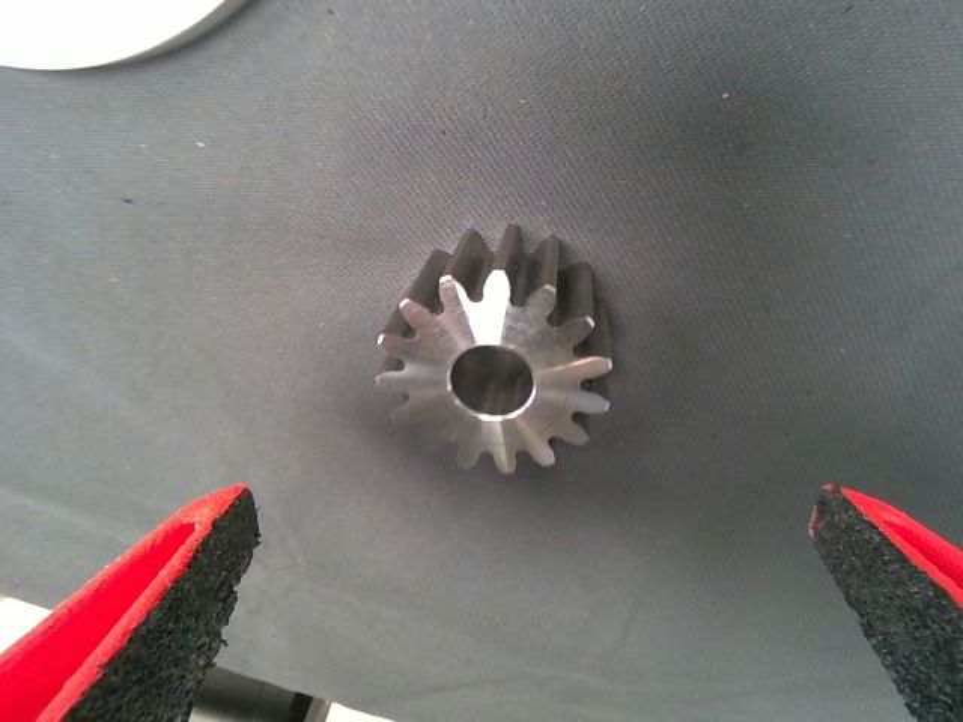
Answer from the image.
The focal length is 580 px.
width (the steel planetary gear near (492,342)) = 4.0cm
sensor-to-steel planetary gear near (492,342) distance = 9.9cm
